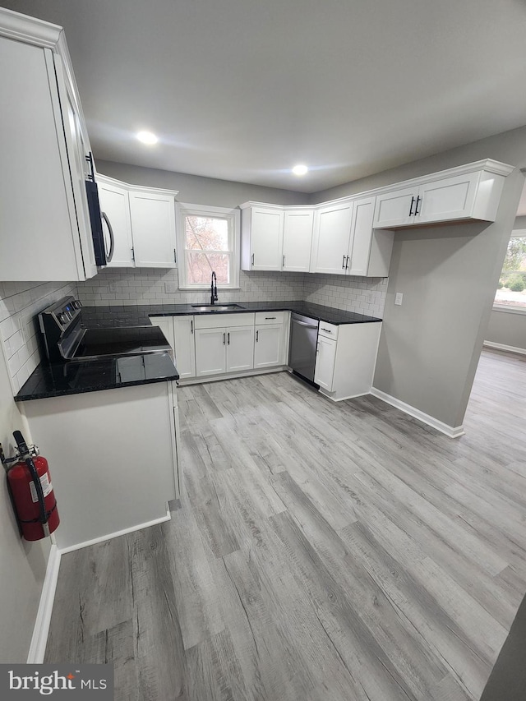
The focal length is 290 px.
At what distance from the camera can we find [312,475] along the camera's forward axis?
7.37ft

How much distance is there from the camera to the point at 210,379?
3.92 m

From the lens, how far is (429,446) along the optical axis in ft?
8.73

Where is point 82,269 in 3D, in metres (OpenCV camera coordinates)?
(-0.79, -0.36, 1.28)

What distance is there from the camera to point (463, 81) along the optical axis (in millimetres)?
1691

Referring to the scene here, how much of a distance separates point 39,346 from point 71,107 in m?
1.21

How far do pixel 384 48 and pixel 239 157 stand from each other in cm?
180

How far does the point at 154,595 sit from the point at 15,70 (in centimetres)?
222

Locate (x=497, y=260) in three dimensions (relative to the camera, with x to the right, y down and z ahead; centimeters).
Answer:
(192, -73, 239)

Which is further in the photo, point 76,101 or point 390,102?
point 390,102

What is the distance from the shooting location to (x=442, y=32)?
53.3 inches

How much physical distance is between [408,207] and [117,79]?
2.45m

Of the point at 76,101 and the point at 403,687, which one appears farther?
the point at 76,101

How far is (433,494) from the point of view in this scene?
2109mm

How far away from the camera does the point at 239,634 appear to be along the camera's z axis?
1.28 m

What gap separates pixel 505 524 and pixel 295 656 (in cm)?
159

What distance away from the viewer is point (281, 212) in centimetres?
394

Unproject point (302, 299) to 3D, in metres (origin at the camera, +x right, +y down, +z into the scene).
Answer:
(0.67, -0.86, 4.90)

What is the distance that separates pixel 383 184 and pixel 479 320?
6.12 ft

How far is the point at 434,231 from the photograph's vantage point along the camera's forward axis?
282 centimetres

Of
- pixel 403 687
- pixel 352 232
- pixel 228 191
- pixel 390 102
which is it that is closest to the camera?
pixel 403 687

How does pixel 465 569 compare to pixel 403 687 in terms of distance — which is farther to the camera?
pixel 465 569

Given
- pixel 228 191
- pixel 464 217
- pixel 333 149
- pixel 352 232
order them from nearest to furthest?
pixel 464 217 < pixel 333 149 < pixel 352 232 < pixel 228 191
